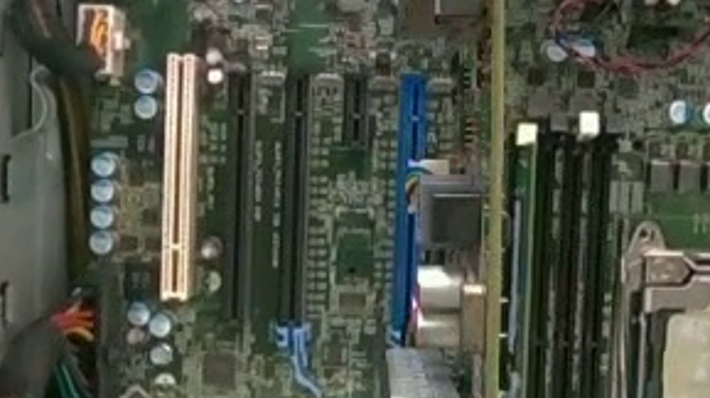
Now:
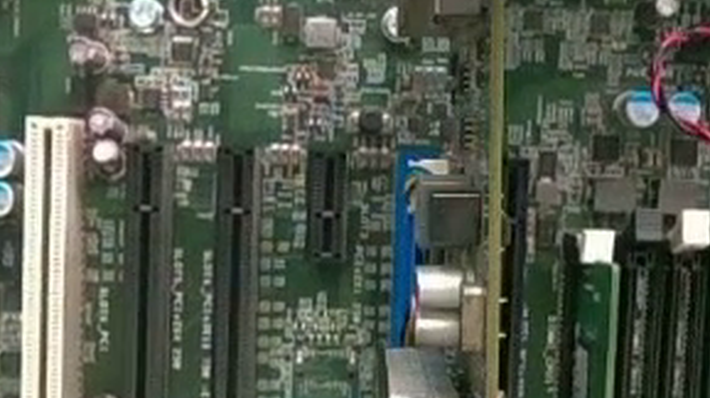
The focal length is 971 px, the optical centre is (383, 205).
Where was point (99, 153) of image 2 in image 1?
[212, 77]
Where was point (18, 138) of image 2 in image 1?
[158, 69]
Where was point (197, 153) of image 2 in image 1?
[271, 80]
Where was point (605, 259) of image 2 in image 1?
[530, 141]
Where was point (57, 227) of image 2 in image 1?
[185, 125]
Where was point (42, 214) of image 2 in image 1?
[176, 116]
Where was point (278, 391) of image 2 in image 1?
[323, 235]
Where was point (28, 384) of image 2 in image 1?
[166, 223]
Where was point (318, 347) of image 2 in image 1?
[349, 206]
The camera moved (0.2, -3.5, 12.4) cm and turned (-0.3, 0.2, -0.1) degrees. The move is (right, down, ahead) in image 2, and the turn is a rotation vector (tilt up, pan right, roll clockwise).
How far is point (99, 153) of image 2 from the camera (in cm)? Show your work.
Same point in image 1: (212, 77)
Lens distortion: small
Corrected for the turn = (212, 77) rotated by (0.3, -0.2, 0.1) degrees = (209, 71)
Shift in x = 209 - 99 = 110 px
Pixels from centre = 209 - 383 = -174 px
Depth = (focal length * move right - pixels from centre * move ahead) / shift = (971 * 0.2 - (-174) * 12.4) / 110 = (194.2 - (-2157.6)) / 110 = 2351.8 / 110 = 21.4 cm
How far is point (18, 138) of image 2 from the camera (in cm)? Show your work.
Same point in image 1: (158, 69)
Lens distortion: small
Corrected for the turn = (158, 69) rotated by (0.3, -0.2, 0.1) degrees = (154, 63)
Shift in x = 154 - 18 = 136 px
Pixels from centre = 154 - 383 = -229 px
Depth = (focal length * move right - pixels from centre * move ahead) / shift = (971 * 0.2 - (-229) * 12.4) / 136 = (194.2 - (-2839.6)) / 136 = 3033.8 / 136 = 22.3 cm
